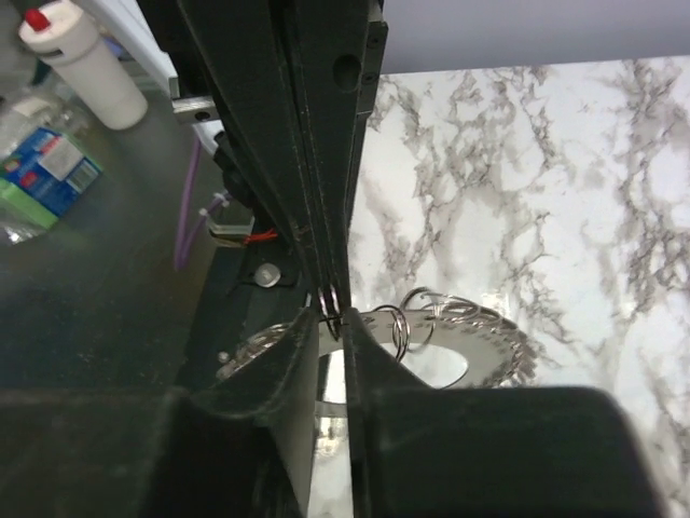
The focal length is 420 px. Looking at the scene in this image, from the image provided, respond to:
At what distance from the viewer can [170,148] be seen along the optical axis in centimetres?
62.8

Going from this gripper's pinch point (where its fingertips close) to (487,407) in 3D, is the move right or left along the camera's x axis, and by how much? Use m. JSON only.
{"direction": "right", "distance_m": 0.017}

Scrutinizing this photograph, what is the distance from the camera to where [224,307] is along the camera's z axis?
0.478 meters

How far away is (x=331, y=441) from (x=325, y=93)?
13.71 inches

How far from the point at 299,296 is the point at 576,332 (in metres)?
0.280

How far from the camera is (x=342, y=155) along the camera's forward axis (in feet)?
0.410

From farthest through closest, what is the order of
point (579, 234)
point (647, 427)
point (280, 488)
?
point (579, 234)
point (647, 427)
point (280, 488)

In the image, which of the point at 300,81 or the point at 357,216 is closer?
the point at 300,81

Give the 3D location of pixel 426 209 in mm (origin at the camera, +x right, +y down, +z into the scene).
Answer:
(92, -60, 495)

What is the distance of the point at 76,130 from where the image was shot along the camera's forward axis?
644mm

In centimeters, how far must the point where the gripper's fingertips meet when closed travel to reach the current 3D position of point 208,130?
30.6

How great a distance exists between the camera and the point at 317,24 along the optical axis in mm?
104

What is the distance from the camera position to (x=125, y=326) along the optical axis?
1.609 feet

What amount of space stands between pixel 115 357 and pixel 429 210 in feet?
1.292

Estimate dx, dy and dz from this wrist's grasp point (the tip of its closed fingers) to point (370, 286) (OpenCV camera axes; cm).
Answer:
(3.0, 0.8, 31.1)

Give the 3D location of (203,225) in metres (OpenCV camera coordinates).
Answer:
(-0.186, -0.046, 0.543)

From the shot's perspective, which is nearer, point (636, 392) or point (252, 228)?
point (636, 392)

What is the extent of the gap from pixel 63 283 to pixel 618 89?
751mm

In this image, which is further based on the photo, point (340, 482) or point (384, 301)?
point (384, 301)

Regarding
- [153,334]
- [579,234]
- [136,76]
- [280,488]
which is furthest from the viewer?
[136,76]

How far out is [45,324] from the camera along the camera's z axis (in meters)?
0.513

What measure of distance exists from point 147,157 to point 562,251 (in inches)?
22.66

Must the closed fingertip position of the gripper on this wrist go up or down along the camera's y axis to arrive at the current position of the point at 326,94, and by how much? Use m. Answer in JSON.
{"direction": "up", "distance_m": 0.065}

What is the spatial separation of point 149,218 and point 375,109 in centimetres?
34.3

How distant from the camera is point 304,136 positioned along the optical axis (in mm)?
120

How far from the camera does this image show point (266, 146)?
11.8cm

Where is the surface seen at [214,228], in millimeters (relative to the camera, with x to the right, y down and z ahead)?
(-170, -42, 536)
